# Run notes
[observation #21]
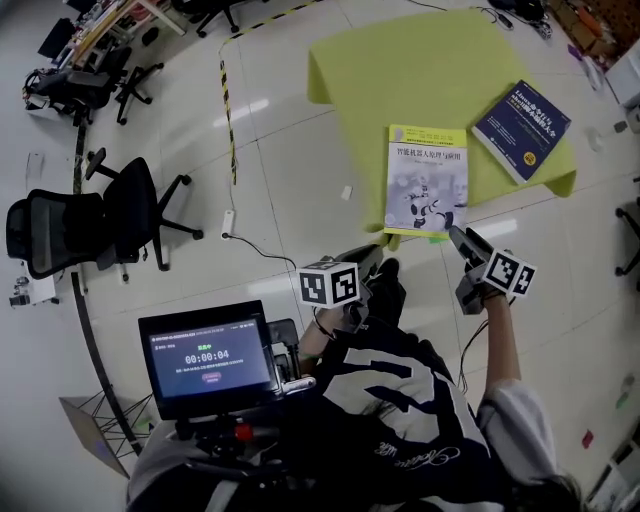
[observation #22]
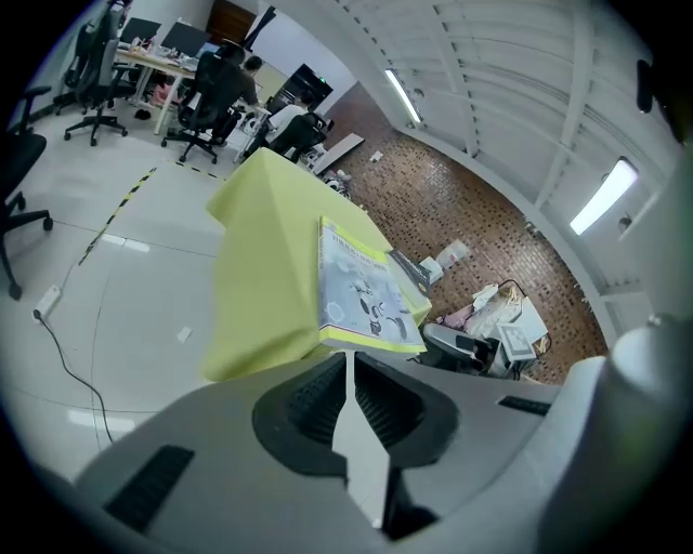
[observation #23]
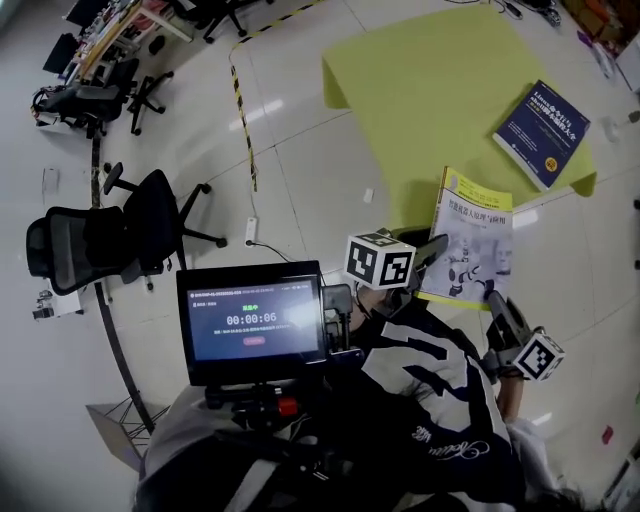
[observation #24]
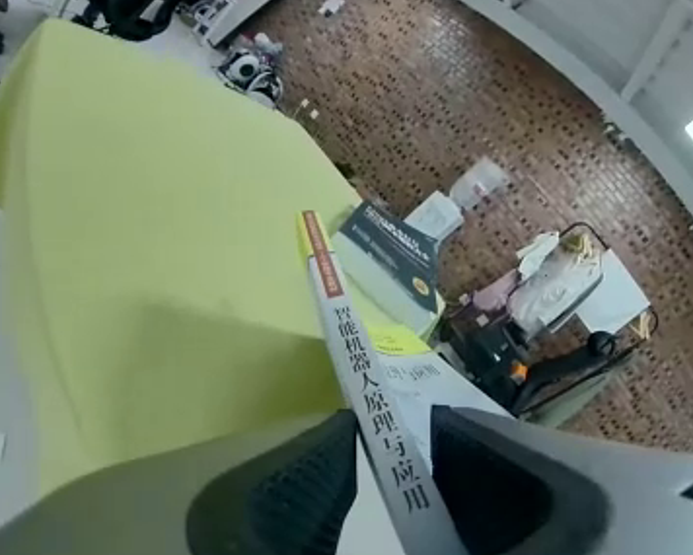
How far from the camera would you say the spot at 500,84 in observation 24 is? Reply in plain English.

Measured from the camera, the spot at 500,84 in observation 24 is 2.22m away.

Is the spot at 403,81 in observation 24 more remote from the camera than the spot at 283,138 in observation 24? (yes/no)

yes

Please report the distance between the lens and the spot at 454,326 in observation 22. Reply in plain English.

The spot at 454,326 in observation 22 appears at a camera distance of 1.81m.

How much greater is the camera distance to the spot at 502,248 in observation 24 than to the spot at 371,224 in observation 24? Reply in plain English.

Behind the spot at 371,224 in observation 24, at a greater camera distance, sits the spot at 502,248 in observation 24, by 1.86m.

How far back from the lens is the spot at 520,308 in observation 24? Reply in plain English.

Relative to the camera, the spot at 520,308 in observation 24 sits at a depth of 1.88m.

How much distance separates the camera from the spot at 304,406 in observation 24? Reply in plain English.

The spot at 304,406 in observation 24 has a depth from the camera of 0.21m.

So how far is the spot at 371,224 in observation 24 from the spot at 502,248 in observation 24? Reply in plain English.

The vector from the spot at 371,224 in observation 24 to the spot at 502,248 in observation 24 has a length of 2.29m.

